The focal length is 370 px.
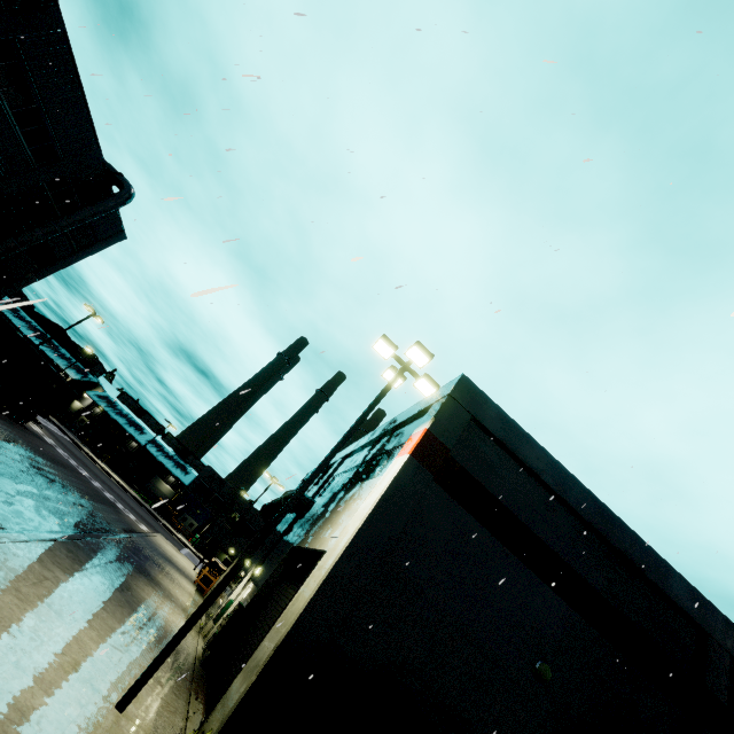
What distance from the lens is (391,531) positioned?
9.22 meters

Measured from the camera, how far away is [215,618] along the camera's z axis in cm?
1555

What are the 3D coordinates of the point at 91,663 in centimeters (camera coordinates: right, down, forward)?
(-533, 572, 709)

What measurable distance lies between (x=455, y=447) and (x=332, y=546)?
179 inches

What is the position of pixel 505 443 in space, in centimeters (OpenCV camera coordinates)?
(433, 239, 1149)

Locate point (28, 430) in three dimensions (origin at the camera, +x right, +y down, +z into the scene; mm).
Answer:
(-25380, 4767, 27484)

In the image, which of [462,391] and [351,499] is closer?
[462,391]

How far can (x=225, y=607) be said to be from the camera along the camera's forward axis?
51.7 feet

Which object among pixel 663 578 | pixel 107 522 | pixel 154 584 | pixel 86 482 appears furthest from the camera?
pixel 86 482

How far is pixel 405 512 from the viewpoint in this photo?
31.3 ft

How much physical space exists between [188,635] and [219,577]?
43.5 feet

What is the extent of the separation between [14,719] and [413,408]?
11881mm

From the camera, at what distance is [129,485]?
60219 mm

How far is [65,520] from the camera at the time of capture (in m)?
15.3

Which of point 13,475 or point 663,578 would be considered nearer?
point 663,578

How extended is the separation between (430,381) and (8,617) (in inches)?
406

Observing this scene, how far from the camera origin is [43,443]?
91.7ft

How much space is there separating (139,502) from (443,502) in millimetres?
51938

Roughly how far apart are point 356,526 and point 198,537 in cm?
5438

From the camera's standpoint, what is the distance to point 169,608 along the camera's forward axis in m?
14.9

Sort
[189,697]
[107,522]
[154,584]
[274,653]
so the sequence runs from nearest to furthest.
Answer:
[274,653] < [189,697] < [154,584] < [107,522]

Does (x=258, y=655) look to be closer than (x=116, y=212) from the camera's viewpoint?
Yes

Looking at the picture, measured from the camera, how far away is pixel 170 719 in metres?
8.00
